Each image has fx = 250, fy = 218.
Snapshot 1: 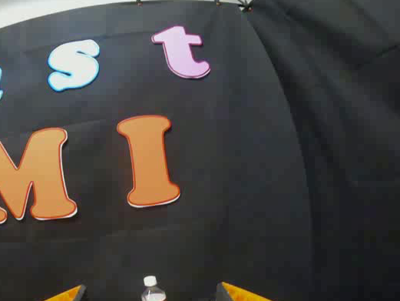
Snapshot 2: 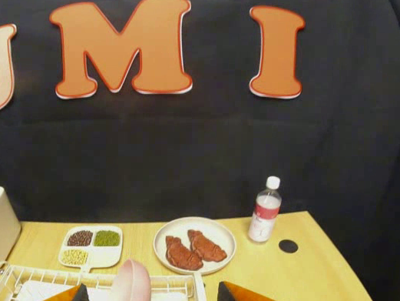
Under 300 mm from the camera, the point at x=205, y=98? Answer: No
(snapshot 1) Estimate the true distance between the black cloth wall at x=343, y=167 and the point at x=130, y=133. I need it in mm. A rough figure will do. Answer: 656
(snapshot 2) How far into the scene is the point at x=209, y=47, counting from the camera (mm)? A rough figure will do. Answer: 574
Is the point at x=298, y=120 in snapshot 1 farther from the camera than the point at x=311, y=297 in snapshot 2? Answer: Yes
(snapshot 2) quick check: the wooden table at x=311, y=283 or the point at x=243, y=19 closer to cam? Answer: wooden table at x=311, y=283
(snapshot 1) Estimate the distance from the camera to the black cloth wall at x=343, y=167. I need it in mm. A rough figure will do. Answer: 685
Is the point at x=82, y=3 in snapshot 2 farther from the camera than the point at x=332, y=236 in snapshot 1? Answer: No
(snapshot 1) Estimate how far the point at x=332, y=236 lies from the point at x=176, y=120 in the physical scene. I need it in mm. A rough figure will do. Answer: 634
